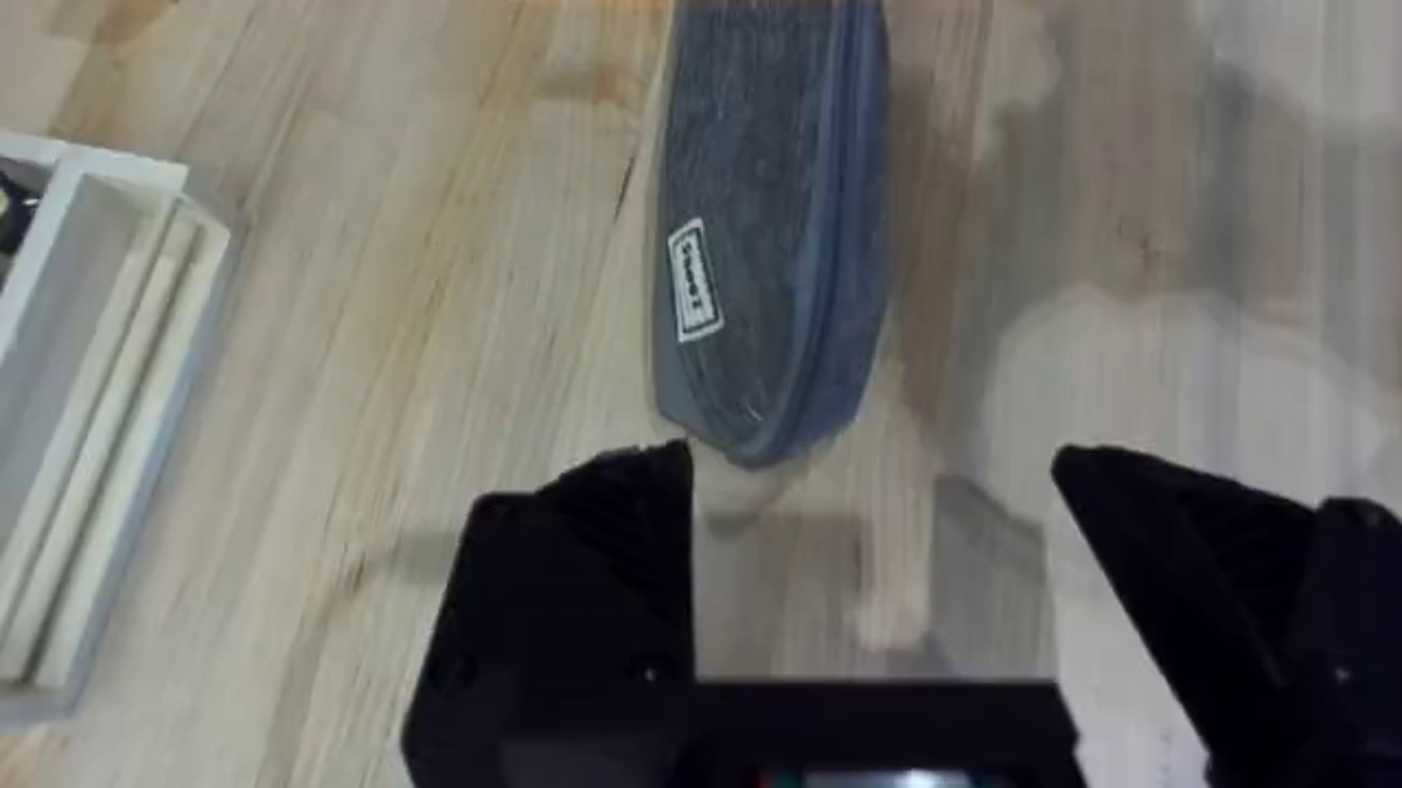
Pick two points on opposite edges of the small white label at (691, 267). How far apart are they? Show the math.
Real span: about 3.9 cm
Endpoints: (686, 223), (701, 338)
Apparent span = sqrt((701 - 686)^2 + (338 - 223)^2) = 116 px
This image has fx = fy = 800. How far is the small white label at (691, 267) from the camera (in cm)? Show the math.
Distance from the camera = focal length * real span / apparent span = 800 * 3.9 / 116 = 26.9 cm
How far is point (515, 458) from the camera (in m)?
0.290
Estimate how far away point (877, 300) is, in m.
0.225
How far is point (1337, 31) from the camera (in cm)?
35.0
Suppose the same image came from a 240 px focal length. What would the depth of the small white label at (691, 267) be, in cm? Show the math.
Distance from the camera = focal length * real span / apparent span = 240 * 3.9 / 116 = 8.1 cm
